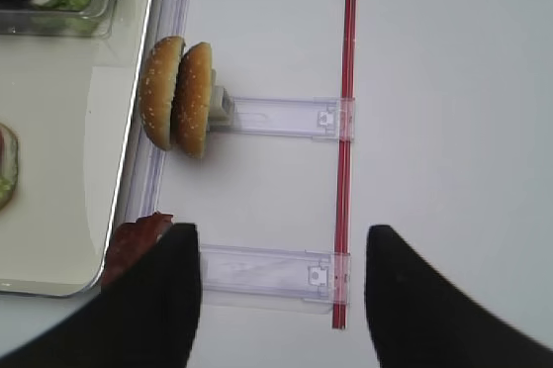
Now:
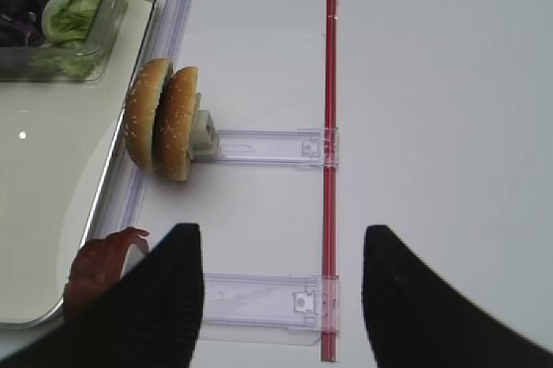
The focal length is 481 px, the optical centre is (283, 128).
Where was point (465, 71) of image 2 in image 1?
[493, 31]
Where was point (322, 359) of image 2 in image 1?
[334, 326]
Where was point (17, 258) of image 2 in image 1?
[49, 226]
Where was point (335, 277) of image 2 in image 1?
[347, 254]
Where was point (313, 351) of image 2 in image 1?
[325, 319]
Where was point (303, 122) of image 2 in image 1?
[319, 86]
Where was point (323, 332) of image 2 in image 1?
[335, 304]
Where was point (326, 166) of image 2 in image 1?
[342, 140]
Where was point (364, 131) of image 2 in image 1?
[382, 100]
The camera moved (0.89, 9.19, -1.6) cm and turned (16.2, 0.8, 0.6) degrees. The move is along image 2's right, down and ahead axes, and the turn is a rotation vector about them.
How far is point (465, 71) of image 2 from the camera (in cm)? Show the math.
Same point in image 1: (493, 31)
Lens distortion: small
With the camera's turn undone = (493, 31) rotated by (-16.2, -0.8, -0.6) degrees = (481, 166)
Disparity in y = 166 - 71 = 95 px
Pixels from centre = 166 - 128 = 38 px
Depth = (focal length * move down - pixels from centre * move ahead) / disparity = (481 * 9.19 - 38 * (-1.6)) / 95 = (4420.39 - (-60.8)) / 95 = 4481.19 / 95 = 47.2 cm
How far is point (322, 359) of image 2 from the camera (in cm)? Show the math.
Same point in image 1: (334, 326)
Lens distortion: small
With the camera's turn undone = (334, 326) rotated by (-16.2, -0.8, -0.6) degrees = (339, 510)
Disparity in y = 510 - 359 = 151 px
Pixels from centre = 510 - 128 = 382 px
Depth = (focal length * move down - pixels from centre * move ahead) / disparity = (481 * 9.19 - 382 * (-1.6)) / 151 = (4420.39 - (-611.2)) / 151 = 5031.59 / 151 = 33.3 cm
